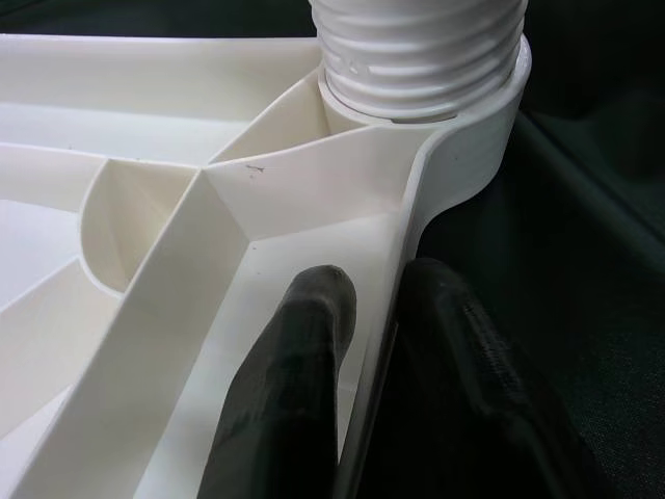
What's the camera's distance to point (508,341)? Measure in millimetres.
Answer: 66 millimetres.
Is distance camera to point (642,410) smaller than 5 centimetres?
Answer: No.
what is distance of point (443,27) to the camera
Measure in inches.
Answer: 3.6 inches.
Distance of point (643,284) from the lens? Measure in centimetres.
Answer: 10.7 centimetres.
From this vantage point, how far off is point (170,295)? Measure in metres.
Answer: 0.122 metres.
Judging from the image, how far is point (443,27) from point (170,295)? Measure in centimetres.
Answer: 9.9 centimetres.
